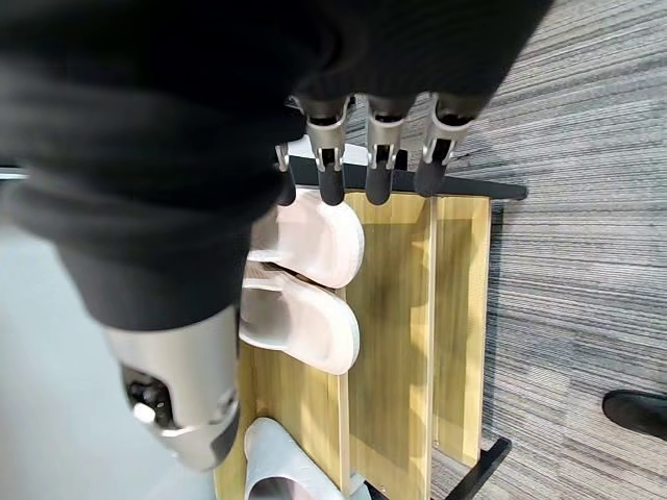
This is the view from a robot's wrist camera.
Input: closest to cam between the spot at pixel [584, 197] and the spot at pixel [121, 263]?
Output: For the spot at pixel [584, 197] versus the spot at pixel [121, 263], closer to the camera is the spot at pixel [121, 263].
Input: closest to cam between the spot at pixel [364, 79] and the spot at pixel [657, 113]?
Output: For the spot at pixel [364, 79] versus the spot at pixel [657, 113], closer to the camera is the spot at pixel [364, 79].
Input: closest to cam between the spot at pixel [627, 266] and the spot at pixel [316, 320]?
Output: For the spot at pixel [627, 266] versus the spot at pixel [316, 320], closer to the camera is the spot at pixel [316, 320].
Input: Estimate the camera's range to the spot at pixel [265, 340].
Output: The scene depth at the spot at pixel [265, 340] is 14.6 in.
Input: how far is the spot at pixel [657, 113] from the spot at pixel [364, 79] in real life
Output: Measured point to point, the spot at pixel [364, 79] and the spot at pixel [657, 113] are 25.0 in apart.
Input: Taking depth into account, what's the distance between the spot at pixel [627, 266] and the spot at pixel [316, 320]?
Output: The estimated distance from the spot at pixel [316, 320] to the spot at pixel [627, 266] is 20.1 in.
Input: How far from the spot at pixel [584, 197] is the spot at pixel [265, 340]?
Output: The estimated distance from the spot at pixel [584, 197] to the spot at pixel [265, 340] is 21.8 in.
